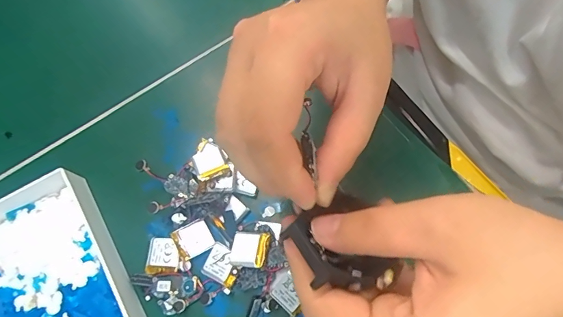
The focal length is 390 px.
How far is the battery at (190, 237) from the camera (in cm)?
25.8
